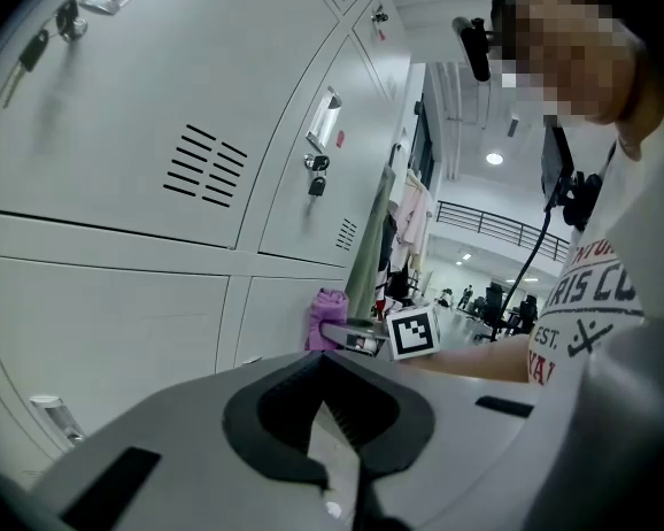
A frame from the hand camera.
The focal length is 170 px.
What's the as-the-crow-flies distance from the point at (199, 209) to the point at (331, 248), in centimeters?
about 24.4 cm
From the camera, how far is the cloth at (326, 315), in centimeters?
about 29.0 cm
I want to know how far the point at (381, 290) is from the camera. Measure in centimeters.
about 120.1 cm
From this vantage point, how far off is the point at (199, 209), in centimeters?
about 13.1 cm
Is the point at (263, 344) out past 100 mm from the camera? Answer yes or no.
yes
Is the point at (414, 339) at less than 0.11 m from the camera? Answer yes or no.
no
